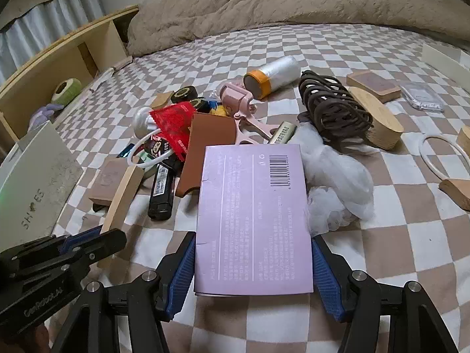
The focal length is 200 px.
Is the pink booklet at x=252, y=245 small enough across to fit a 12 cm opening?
Yes.
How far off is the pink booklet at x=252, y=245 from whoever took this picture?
10.4 cm.
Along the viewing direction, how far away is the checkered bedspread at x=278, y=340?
9.7 cm.
